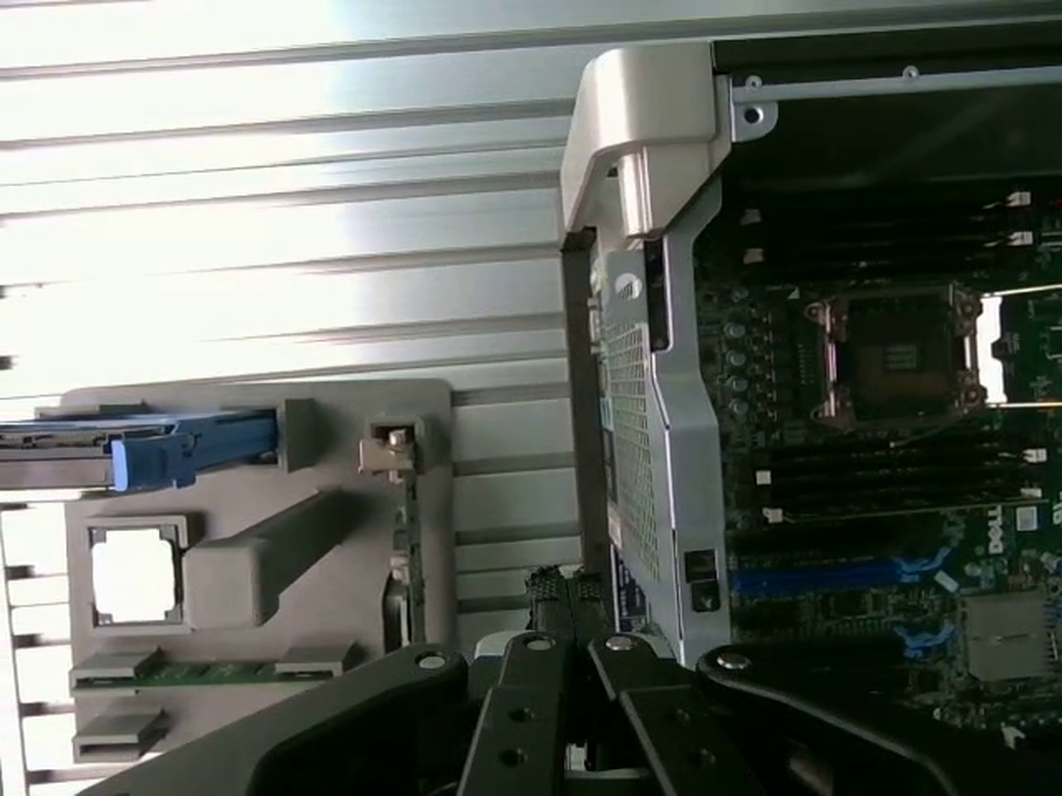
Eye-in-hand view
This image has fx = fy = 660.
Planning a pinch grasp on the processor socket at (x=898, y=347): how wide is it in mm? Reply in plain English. Width-wise, the processor socket at (x=898, y=347) comes in at 83 millimeters.
